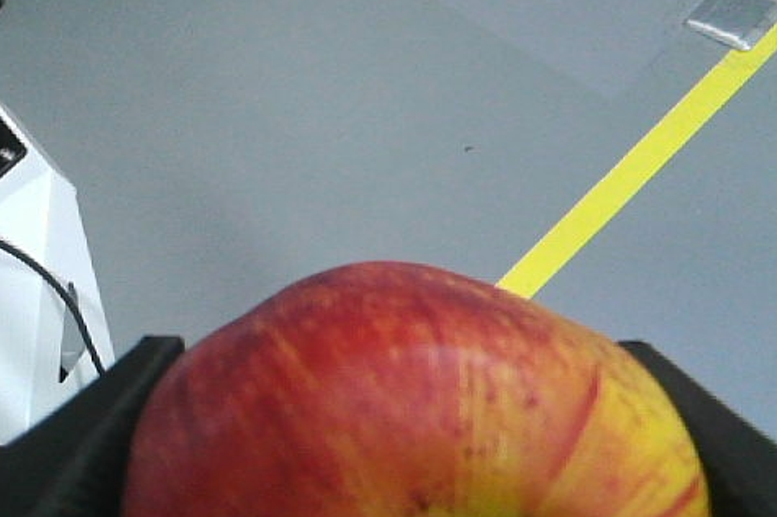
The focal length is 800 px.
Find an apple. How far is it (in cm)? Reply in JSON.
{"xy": [399, 440], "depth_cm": 8.2}
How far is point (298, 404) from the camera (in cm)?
8.4
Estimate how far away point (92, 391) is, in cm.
10.1
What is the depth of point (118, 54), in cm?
179.8
